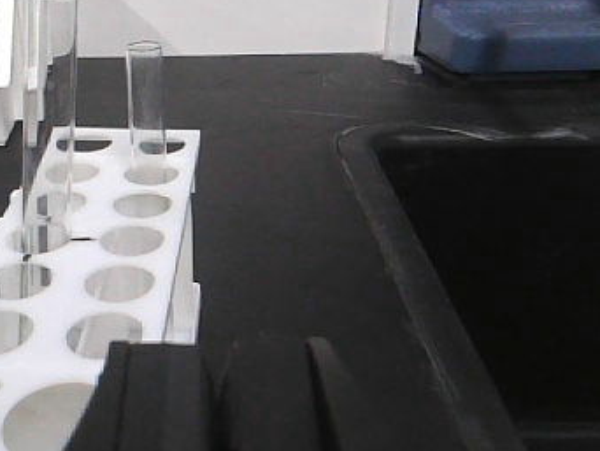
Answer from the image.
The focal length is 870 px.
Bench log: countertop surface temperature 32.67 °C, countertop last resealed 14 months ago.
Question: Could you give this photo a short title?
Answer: Lab bench beside a sink

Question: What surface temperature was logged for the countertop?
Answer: 32.67 °C

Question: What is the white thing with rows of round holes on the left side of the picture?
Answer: It's a white test tube rack.

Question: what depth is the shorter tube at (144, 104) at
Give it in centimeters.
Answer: 35.1 centimetres

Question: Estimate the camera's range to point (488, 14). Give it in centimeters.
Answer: 77.1 centimetres

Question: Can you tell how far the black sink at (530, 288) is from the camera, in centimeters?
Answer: 71.8 centimetres

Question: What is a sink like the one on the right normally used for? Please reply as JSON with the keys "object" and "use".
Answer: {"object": "sink", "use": "washing things and draining away liquids"}

